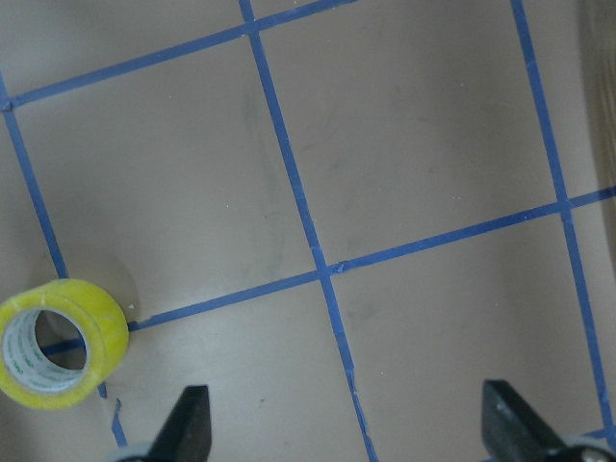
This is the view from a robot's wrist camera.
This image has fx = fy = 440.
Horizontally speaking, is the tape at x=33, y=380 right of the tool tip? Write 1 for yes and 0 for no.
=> 0
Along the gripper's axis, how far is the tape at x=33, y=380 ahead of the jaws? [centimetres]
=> 24.8 cm
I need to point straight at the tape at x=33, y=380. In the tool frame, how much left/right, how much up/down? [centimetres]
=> 27.3 cm to the left; 10.6 cm down
